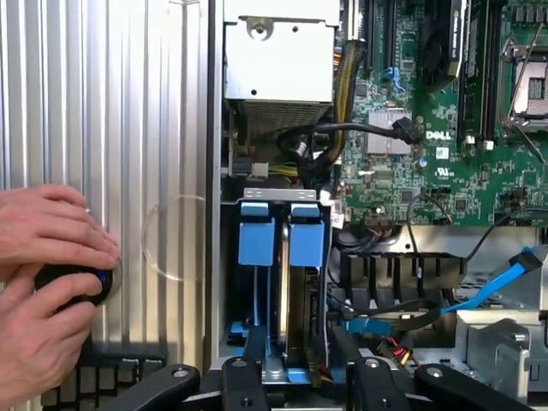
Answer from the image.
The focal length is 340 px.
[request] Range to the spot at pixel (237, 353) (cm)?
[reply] approx. 24.0 centimeters
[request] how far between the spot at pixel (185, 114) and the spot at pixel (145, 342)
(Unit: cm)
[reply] approx. 25.6 centimeters
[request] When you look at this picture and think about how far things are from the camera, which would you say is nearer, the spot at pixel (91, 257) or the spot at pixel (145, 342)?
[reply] the spot at pixel (91, 257)
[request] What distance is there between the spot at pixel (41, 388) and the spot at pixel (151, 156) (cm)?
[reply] approx. 23.3 centimeters
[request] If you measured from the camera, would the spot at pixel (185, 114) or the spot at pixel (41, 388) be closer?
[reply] the spot at pixel (41, 388)
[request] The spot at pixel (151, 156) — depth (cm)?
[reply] approx. 36.4 centimeters
